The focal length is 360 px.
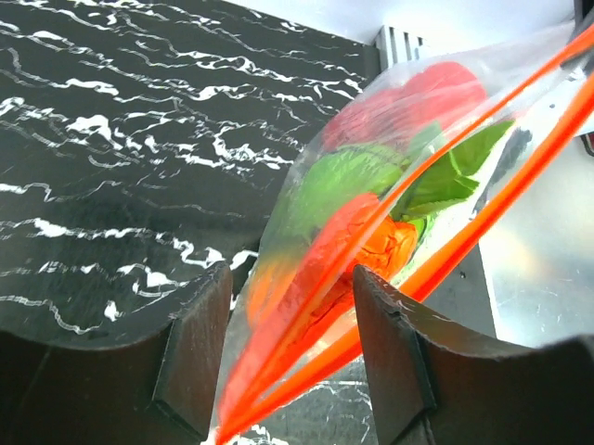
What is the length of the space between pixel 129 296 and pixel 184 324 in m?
0.29

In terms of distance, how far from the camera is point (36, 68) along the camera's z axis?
0.40m

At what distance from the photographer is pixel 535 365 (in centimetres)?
4.3

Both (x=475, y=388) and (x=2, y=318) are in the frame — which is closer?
(x=475, y=388)

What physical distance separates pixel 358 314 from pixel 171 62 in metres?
0.44

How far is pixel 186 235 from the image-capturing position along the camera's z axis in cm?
38.2

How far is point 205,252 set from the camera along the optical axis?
15.04 inches

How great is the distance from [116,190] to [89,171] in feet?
0.11

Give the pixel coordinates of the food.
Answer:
[362, 181]

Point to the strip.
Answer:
(471,234)

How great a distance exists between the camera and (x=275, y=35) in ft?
1.76

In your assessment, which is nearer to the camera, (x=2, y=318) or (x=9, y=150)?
(x=2, y=318)

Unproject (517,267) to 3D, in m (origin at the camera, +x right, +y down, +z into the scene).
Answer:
(0.316, 0.060, 0.518)

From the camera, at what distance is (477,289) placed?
1.558 feet

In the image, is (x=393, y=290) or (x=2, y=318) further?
(x=2, y=318)

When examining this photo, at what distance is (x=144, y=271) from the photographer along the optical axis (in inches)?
13.99

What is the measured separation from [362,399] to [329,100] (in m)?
0.39

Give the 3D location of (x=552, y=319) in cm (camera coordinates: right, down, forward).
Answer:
(35.8, 13.2, 50.4)

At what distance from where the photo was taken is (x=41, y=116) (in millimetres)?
379
